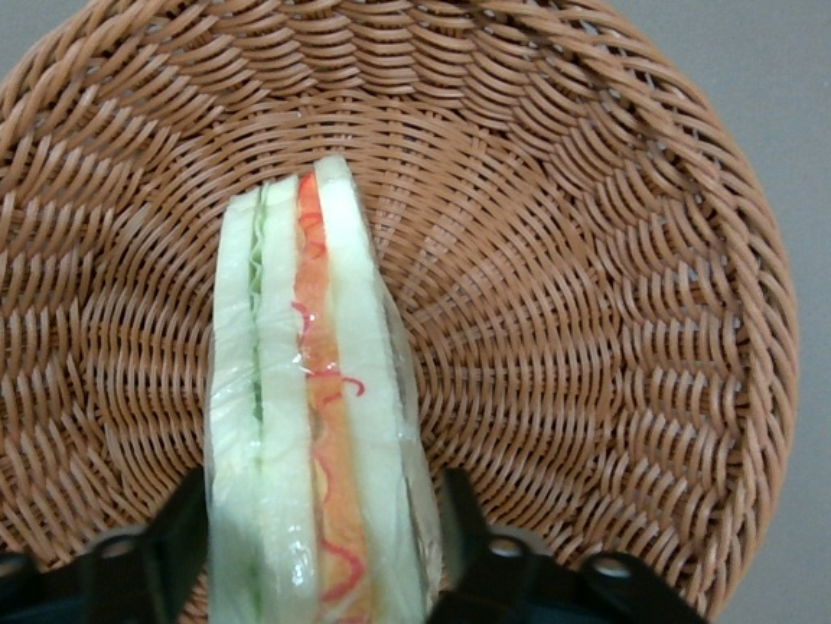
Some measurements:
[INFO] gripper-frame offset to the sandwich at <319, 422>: Left: 0.1 cm, up: 3.0 cm, back: 2.2 cm
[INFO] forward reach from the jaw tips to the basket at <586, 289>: 5.8 cm
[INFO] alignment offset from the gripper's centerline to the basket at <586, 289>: Right: 9.4 cm, up: 5.2 cm
